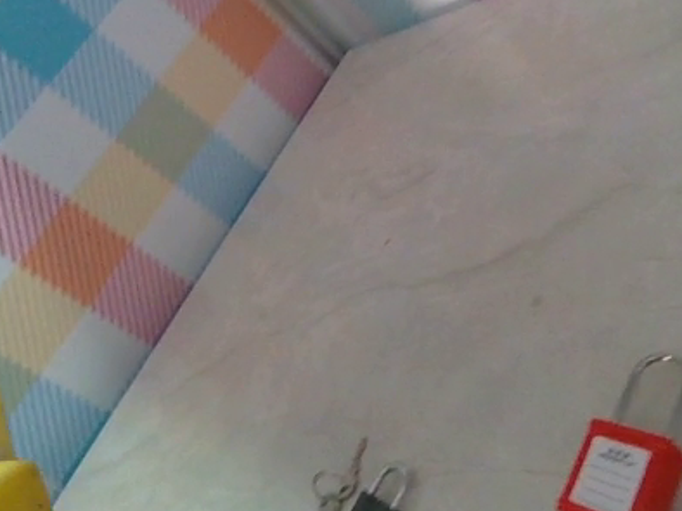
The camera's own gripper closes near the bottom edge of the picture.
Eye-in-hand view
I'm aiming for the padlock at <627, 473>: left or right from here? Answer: Looks like right.
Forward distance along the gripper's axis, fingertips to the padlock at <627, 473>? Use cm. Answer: Estimated 14cm.
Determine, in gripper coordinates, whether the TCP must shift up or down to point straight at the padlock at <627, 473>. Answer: It's down.
